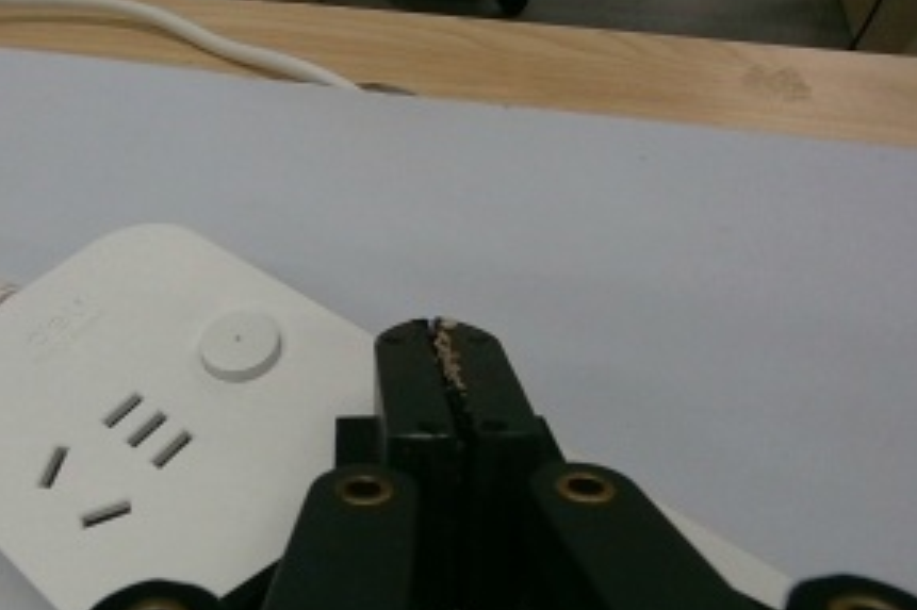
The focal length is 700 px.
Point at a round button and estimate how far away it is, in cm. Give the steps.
Location: (241, 340)
Opposite edges: (202, 348), (279, 348)
Size in pixels = 279 - 202 = 77 px
Physical size ≈ 1.4 cm
Distance from the camera = focal length · physical size / size in pixels = 700 · 1.4 / 77 = 12.7 cm
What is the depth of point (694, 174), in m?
0.20
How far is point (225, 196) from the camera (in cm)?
20.3
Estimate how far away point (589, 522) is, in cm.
6.8
